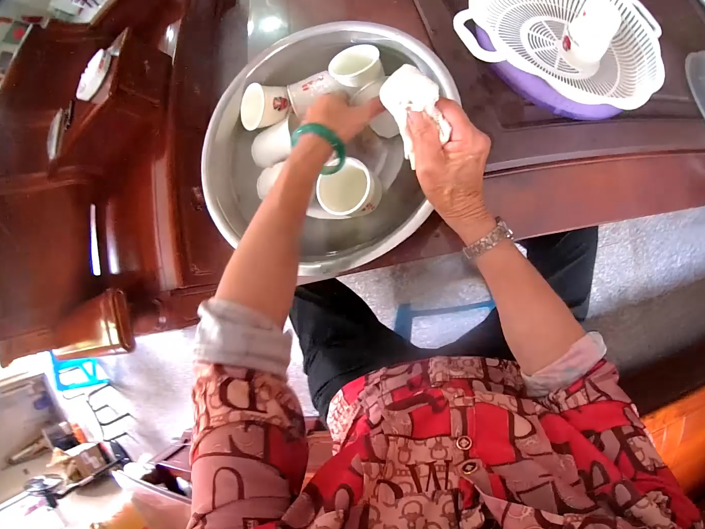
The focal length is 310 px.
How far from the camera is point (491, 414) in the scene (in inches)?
8.53

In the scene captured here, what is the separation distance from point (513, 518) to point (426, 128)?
295mm

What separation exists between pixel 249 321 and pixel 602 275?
0.994 m

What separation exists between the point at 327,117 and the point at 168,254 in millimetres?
723

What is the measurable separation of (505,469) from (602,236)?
0.914 m

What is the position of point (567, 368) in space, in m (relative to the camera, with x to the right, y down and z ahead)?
(0.187, 0.091, 0.216)

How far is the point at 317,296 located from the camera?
21.42 inches

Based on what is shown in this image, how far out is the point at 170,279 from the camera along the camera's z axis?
31.27 inches

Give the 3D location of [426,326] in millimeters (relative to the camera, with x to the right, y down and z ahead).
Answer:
(227, 190, 934)

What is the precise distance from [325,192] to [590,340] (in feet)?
1.073

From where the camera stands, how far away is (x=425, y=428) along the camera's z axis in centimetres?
21.7

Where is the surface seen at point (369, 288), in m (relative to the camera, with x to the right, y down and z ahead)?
(0.054, 0.076, 0.983)

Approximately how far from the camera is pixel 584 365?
0.208m

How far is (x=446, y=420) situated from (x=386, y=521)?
0.321 ft

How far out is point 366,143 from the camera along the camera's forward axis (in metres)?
0.409

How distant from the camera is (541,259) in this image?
433 millimetres

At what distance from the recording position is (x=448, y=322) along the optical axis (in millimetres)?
907

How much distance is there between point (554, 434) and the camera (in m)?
0.191
